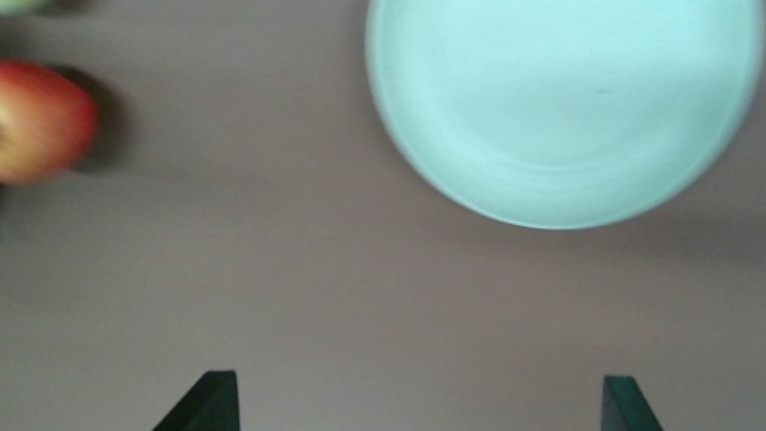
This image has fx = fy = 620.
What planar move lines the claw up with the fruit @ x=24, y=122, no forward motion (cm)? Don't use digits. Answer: left by twenty-five centimetres, then up by six centimetres
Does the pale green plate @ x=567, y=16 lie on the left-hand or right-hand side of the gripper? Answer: right
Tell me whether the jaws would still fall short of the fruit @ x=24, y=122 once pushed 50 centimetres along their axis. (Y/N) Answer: N
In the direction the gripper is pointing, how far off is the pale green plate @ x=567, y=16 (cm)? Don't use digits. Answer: twenty-three centimetres
